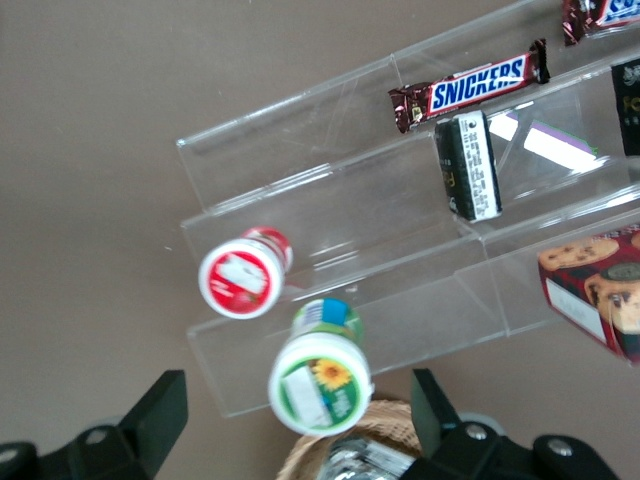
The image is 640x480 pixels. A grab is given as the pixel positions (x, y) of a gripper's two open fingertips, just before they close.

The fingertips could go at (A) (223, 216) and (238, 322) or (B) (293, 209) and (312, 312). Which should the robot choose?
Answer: A

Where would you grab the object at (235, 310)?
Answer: [[222, 220], [244, 321]]

